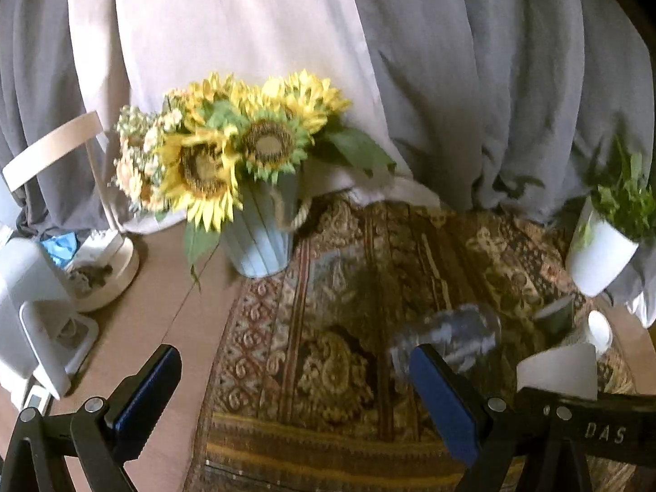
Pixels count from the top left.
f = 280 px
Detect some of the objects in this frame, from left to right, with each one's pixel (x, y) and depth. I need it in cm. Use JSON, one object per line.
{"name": "yellow sunflower", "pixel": [200, 179], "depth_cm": 23.7}
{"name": "yellow sunflower", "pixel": [250, 100], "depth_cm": 22.9}
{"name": "white plant pot", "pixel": [254, 242], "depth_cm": 35.2}
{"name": "yellow sunflower", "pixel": [273, 143], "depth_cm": 22.5}
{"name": "yellow sunflower", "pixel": [312, 99], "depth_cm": 26.6}
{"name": "clear plastic container", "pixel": [464, 334], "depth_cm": 22.8}

